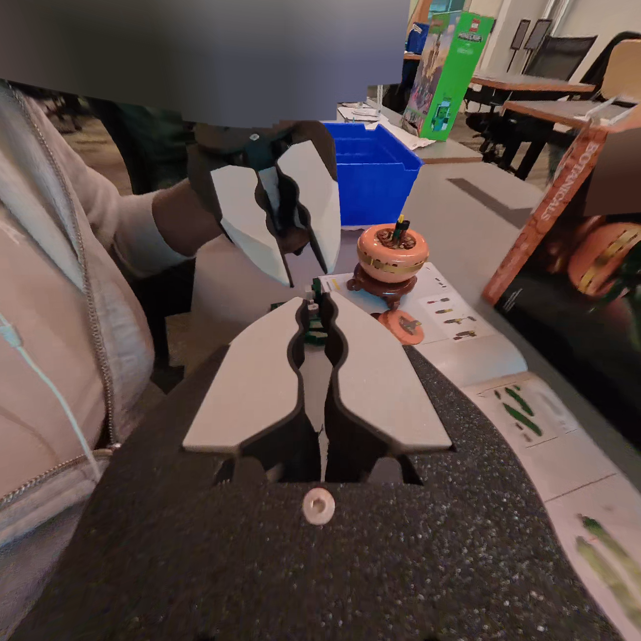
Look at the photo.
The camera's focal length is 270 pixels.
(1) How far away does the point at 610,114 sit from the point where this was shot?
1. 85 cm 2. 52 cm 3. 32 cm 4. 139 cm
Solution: 4. 139 cm
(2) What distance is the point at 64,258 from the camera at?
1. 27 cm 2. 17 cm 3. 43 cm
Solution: 2. 17 cm
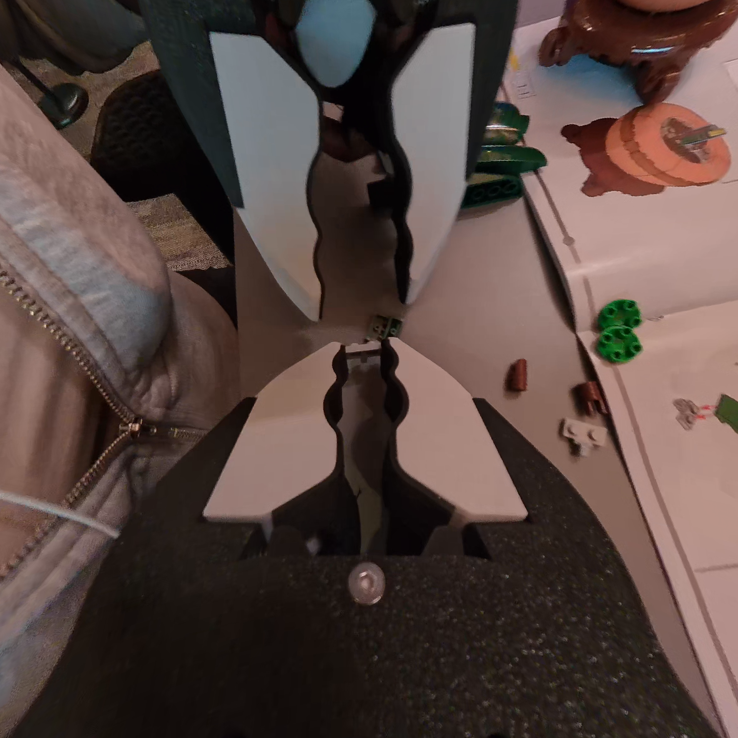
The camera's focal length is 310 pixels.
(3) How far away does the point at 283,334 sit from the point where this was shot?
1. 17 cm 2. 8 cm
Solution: 1. 17 cm
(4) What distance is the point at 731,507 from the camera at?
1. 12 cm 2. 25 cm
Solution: 1. 12 cm
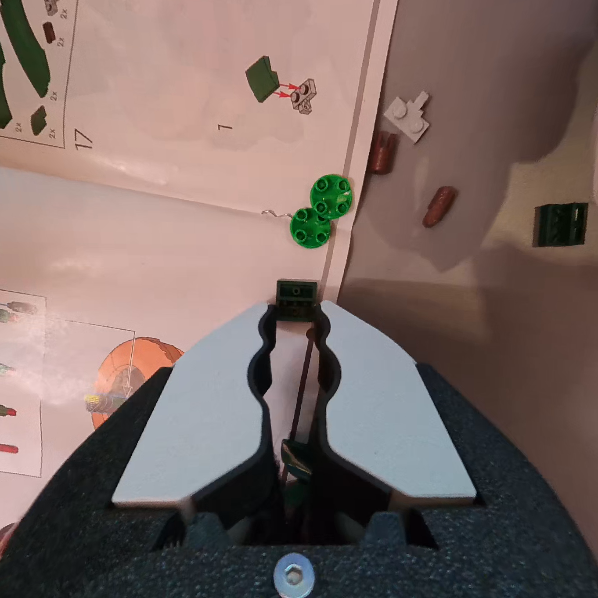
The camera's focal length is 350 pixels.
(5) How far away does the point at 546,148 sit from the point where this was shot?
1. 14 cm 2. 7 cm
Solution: 1. 14 cm
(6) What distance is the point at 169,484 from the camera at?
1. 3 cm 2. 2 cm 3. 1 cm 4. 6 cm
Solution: 4. 6 cm
